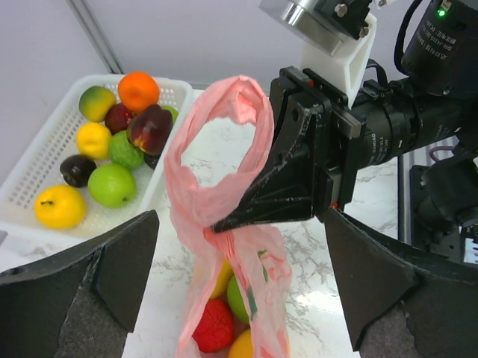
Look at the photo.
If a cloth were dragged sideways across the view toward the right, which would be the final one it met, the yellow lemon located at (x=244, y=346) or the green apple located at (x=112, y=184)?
the yellow lemon
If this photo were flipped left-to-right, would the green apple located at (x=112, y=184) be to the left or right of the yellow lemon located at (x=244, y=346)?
right
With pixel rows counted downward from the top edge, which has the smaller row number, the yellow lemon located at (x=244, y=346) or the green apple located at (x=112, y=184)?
the green apple
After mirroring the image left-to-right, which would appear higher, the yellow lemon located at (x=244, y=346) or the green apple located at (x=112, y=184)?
the green apple
